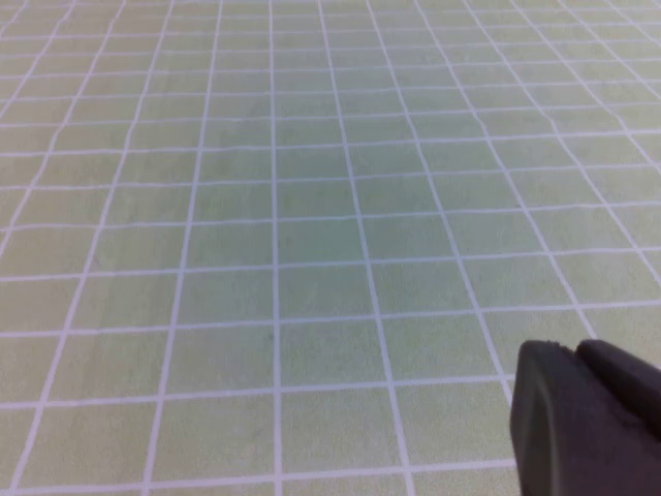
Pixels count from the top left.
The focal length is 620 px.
The surface at (328, 151) is at a depth of 40.7 cm.
The estimated distance from the surface at (578, 261) to the surface at (512, 211) is 5.0 cm.
From the lens, the surface at (578, 261) is about 32.5 cm away.
The z-distance from the camera to the surface at (577, 160) is 39.9 cm.
A straight line from the surface at (328, 151) to the surface at (577, 160) would be 15.8 cm long.
Straight-line distance, the surface at (25, 53) to the surface at (344, 436): 44.5 cm.
Relative to the camera, the surface at (25, 53) sits at a depth of 52.0 cm.
Looking through the camera, the surface at (159, 47) is about 53.4 cm away.
